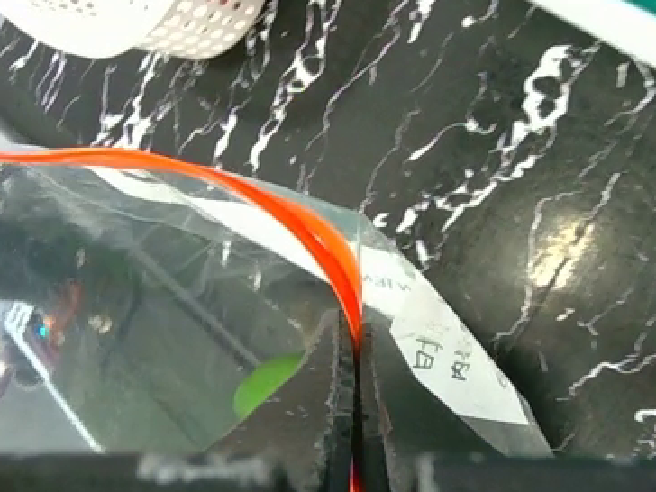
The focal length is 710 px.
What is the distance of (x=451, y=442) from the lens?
0.084m

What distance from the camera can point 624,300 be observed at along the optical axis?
30.5 cm

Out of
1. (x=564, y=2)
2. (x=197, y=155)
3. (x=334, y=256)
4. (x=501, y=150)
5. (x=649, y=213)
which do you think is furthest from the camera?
(x=197, y=155)

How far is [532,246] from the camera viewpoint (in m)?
0.334

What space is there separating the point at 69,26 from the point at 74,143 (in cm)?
12.9

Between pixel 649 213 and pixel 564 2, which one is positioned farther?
pixel 649 213

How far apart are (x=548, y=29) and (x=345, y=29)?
0.129 meters

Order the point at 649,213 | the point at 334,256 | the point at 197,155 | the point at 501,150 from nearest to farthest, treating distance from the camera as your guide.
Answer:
the point at 334,256 < the point at 649,213 < the point at 501,150 < the point at 197,155

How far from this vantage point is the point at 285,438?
3.36 inches

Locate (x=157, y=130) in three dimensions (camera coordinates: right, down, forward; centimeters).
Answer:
(-12.3, -8.3, 51.7)

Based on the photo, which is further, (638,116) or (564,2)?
(638,116)

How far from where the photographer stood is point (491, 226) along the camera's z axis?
0.348 m

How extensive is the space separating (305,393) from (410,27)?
1.079 ft

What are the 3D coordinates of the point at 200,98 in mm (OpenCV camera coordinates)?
(-87, -102, 494)

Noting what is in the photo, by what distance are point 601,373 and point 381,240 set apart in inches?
5.26

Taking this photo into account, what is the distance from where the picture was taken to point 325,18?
1.422ft

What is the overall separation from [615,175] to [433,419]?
257mm

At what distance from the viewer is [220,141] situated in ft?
1.557

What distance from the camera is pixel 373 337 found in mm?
129

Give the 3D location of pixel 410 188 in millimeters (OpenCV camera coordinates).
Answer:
(45, -31, 380)

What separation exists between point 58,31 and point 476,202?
0.286m

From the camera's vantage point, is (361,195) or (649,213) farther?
(361,195)

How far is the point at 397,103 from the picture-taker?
0.392 metres
